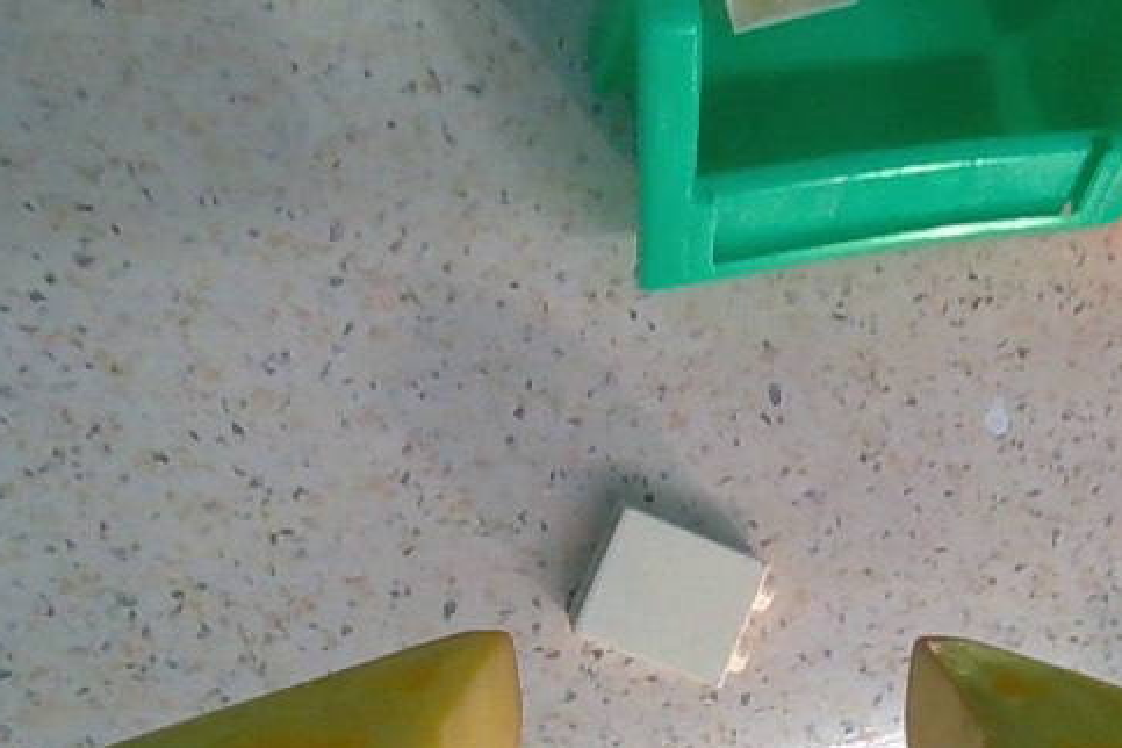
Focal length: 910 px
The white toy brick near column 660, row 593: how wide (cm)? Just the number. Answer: 3.9
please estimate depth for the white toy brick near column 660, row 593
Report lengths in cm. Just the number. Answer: 21.0
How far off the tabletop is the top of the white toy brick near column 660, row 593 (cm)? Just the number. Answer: 1.6
